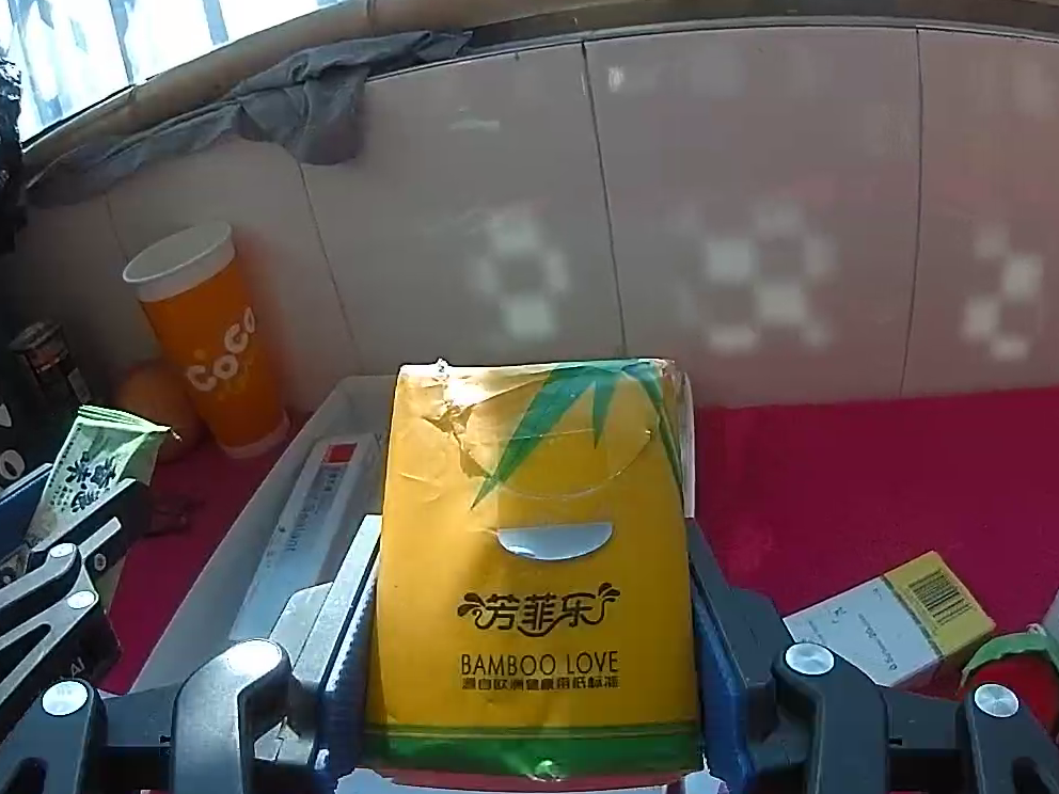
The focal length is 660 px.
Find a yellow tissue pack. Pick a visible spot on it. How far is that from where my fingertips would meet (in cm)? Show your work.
Where the fingertips would meet: at (532, 559), depth ≈ 12.9 cm
Yellow tissue pack: at (532, 651), depth ≈ 8.8 cm
Forward = object depth - fingertip depth = 8.8 - 12.9 = -4.1 cm
Right of the fingertips ≈ 0.0 cm
Down from the fingertips ≈ 0.2 cm
Distance = √(forward² + right² + down²) = √((-4.1)² + 0.0² + 0.2²) = 4.1 cm
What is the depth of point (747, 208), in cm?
37.2
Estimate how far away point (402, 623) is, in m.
0.09
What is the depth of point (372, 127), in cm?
38.6
